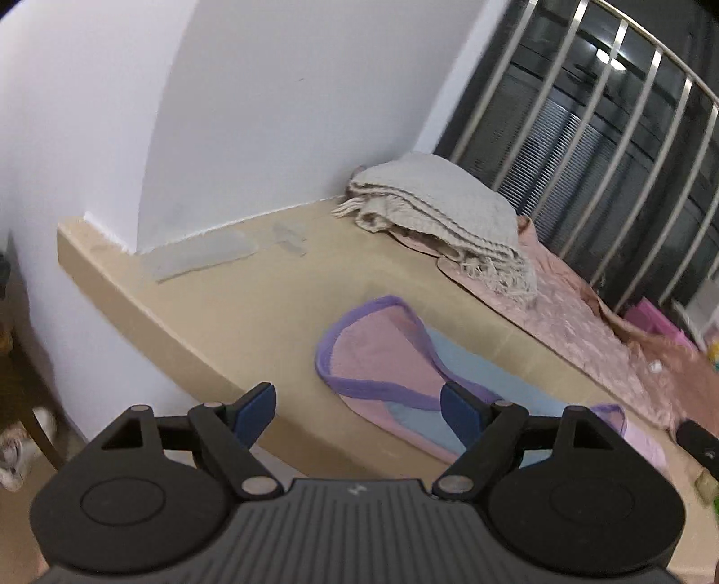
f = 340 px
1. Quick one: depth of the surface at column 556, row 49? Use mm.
614 millimetres
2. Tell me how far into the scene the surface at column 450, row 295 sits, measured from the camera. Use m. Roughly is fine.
0.41 metres
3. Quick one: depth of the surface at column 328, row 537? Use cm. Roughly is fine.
4 centimetres
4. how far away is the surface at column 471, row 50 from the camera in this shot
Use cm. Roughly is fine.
73 centimetres
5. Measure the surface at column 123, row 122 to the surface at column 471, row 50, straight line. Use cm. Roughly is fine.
97 centimetres
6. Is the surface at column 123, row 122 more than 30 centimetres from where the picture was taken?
Nope
